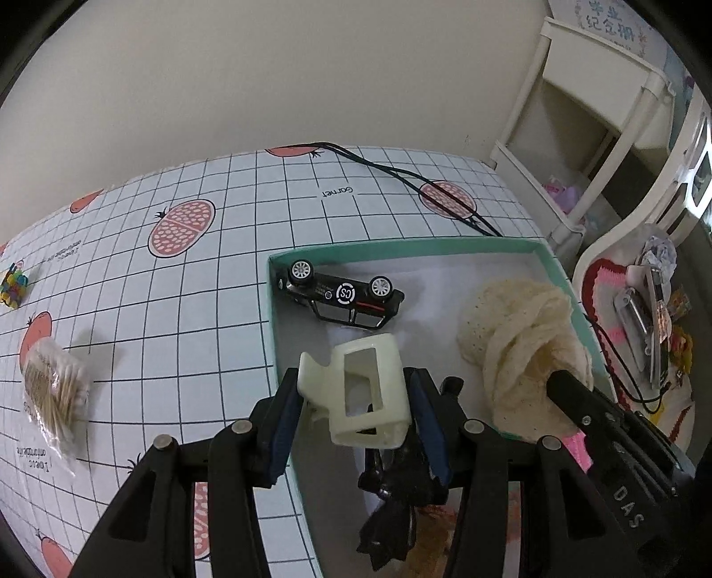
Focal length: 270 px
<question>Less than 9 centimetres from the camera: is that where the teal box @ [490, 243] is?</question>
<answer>No.</answer>
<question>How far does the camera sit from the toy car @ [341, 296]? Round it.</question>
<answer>Close to 14 centimetres.</answer>
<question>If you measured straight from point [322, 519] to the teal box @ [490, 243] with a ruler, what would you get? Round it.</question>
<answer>Just about 22 centimetres.</answer>
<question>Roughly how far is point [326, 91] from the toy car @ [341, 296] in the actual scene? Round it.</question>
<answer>Straight line: 31 centimetres.</answer>
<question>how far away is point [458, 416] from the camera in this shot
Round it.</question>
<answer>It's 8 centimetres away.</answer>
